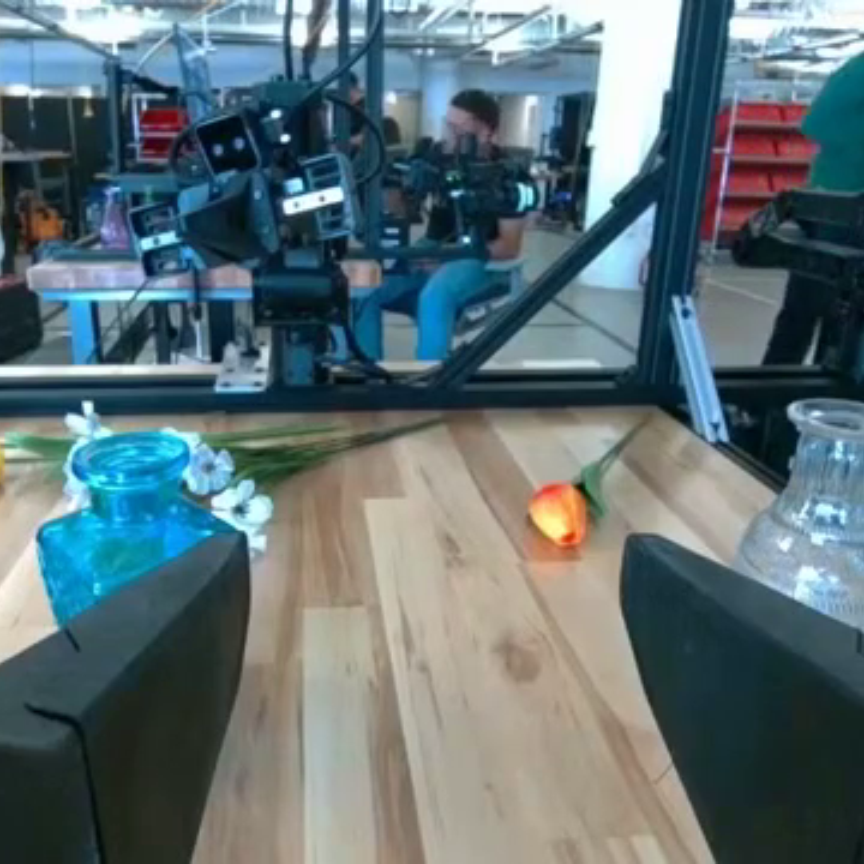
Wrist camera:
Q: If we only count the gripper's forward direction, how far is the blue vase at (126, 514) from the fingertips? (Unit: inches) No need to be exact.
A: 7in
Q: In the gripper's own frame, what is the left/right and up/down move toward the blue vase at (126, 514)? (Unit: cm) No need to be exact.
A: left by 11cm / down by 8cm
